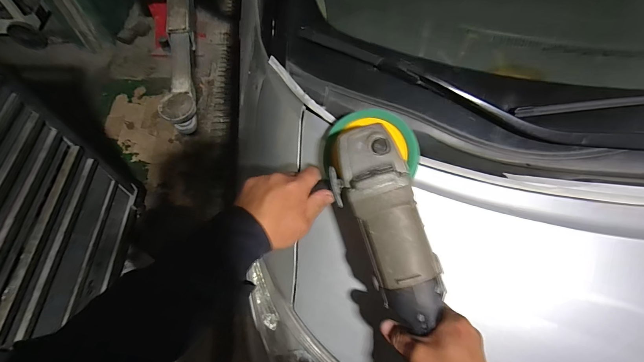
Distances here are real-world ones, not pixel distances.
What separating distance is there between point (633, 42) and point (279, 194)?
2.06 meters

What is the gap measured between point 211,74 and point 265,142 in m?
1.79

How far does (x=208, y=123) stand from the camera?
6.485 feet

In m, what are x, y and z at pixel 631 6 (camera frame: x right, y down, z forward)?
(1.545, -0.874, 1.529)

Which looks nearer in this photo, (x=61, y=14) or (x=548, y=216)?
(x=548, y=216)

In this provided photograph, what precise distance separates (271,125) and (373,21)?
0.37 meters

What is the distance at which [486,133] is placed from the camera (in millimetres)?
542

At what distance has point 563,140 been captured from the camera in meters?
0.52

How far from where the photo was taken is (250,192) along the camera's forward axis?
38.8 cm

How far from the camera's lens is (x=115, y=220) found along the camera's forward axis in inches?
51.33

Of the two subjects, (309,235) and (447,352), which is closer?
(447,352)

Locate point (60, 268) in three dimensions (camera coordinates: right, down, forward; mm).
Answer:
(-874, 294, 1025)

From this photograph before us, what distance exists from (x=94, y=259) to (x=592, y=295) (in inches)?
70.32

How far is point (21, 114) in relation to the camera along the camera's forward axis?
2.782 ft

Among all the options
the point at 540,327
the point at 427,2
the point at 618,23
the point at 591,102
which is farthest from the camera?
the point at 618,23

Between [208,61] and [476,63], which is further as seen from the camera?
[208,61]

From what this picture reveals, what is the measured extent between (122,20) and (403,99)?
2.54m

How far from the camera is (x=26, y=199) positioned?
88.6cm

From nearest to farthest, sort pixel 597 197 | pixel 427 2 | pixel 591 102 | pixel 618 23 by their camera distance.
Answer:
pixel 597 197 → pixel 591 102 → pixel 427 2 → pixel 618 23

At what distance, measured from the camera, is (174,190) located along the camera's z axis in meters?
1.64

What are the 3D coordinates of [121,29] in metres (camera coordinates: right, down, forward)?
(-1.490, -1.128, 2.274)

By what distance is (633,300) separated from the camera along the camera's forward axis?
91.9cm

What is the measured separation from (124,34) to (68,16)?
0.43 m
